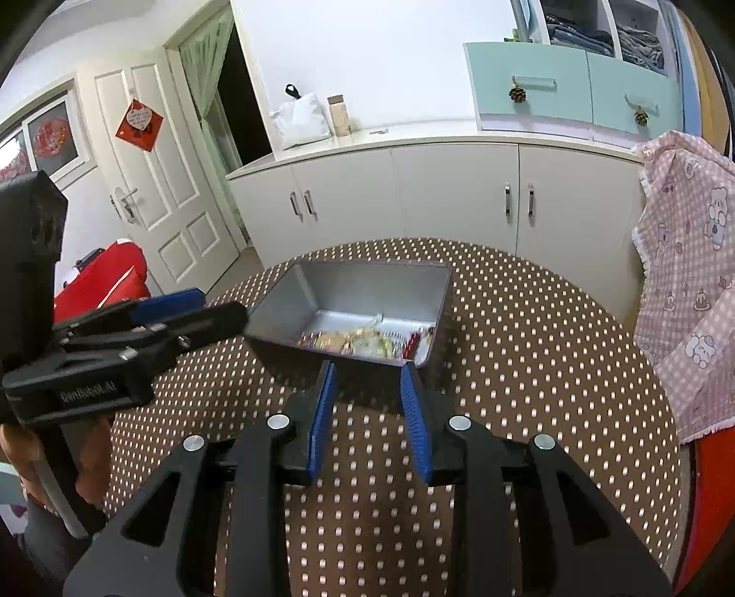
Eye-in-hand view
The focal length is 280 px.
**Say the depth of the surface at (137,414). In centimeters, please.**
Estimated at 22.8 centimeters.

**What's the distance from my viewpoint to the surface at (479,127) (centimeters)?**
Maybe 68.5 centimeters.

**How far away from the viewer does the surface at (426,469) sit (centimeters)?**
Close to 6.6 centimeters.

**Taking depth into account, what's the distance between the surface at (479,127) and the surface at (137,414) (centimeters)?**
My estimate is 99.0 centimeters.

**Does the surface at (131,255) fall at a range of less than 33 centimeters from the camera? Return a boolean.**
false

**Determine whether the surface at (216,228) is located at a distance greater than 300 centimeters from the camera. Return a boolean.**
false

